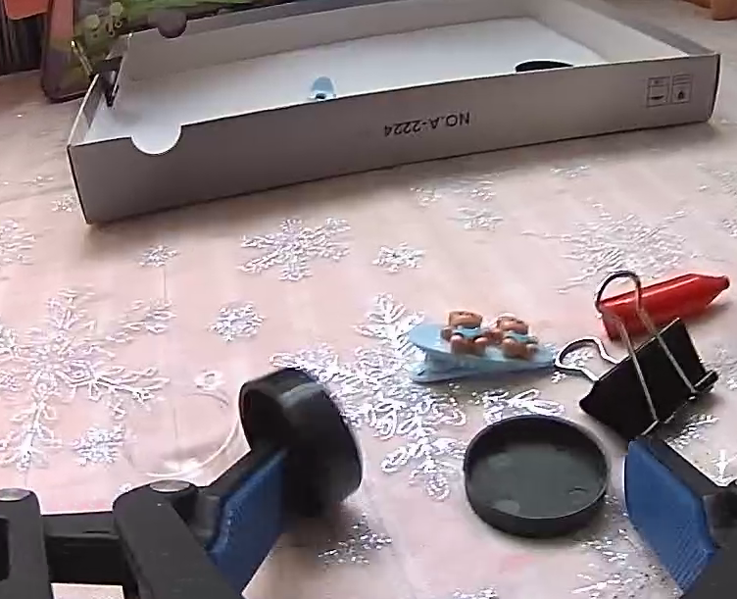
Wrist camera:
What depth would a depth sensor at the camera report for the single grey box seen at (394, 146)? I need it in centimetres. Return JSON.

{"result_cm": 29.8}

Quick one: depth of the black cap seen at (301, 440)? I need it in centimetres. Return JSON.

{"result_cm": 14.1}

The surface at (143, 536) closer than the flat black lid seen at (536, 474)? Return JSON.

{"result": true}

